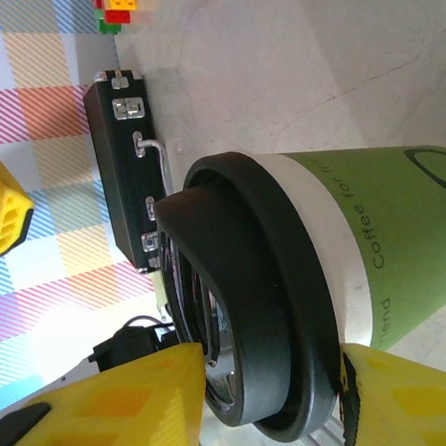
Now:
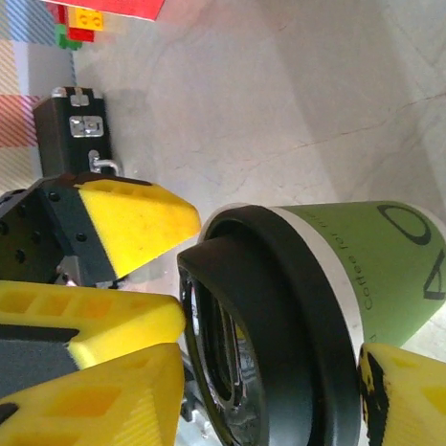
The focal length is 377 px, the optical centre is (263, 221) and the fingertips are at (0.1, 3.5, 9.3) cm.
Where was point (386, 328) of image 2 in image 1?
[404, 292]
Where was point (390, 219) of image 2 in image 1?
[420, 164]
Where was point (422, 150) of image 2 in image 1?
out of view
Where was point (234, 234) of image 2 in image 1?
[214, 184]
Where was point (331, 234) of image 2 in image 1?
[334, 180]
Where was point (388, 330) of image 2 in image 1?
[407, 294]
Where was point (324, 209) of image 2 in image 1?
[334, 154]
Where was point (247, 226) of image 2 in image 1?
[222, 174]
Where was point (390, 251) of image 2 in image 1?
[413, 200]
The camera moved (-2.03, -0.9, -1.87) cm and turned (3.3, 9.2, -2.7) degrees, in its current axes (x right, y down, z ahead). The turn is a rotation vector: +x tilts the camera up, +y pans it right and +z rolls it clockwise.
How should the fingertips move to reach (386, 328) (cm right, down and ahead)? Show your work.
In image 1: (404, 292)
Lens distortion: small
Corrected for the turn = (404, 292) rotated by (-3.3, -9.2, 2.7) degrees = (336, 316)
Disparity in x = 336 − 386 = -50 px
Pixels from centre = 336 − 263 = 73 px
Depth = (focal length × move right − pixels from centre × move ahead) ÷ disparity = (377 × (-2.03) − 73 × (-1.87)) ÷ (-50) = (-765.31 − (-136.51)) ÷ (-50) = -628.8 ÷ (-50) = 12.6 cm
Right of the camera = (x − centre x) × depth ÷ focal length = (386 − 263) × 12.6 ÷ 377 = 4.1 cm
Down from the camera = (y − centre y) × depth ÷ focal length = (328 − 221) × 12.6 ÷ 377 = 3.6 cm
Offset = (right, down, depth) − fingertips = (4.1, 3.6, 12.6) − (0.1, 3.5, 9.3) = (4.0, 0.1, 3.3) cm
Between the fingers? no
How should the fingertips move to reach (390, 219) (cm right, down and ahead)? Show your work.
In image 1: (420, 164)
Lens distortion: small
Corrected for the turn = (420, 164) rotated by (-3.3, -9.2, 2.7) degrees = (354, 194)
Disparity in x = 354 − 390 = -36 px
Pixels from centre = 354 − 263 = 91 px
Depth = (focal length × move right − pixels from centre × move ahead) ÷ disparity = (377 × (-2.03) − 91 × (-1.87)) ÷ (-36) = (-765.31 − (-170.17)) ÷ (-36) = -595.14 ÷ (-36) = 16.5 cm
Right of the camera = (x − centre x) × depth ÷ focal length = (390 − 263) × 16.5 ÷ 377 = 5.6 cm
Down from the camera = (y − centre y) × depth ÷ focal length = (219 − 221) × 16.5 ÷ 377 = -0.1 cm
Offset = (right, down, depth) − fingertips = (5.6, -0.1, 16.5) − (0.1, 3.5, 9.3) = (5.5, -3.6, 7.2) cm
Between the fingers? no
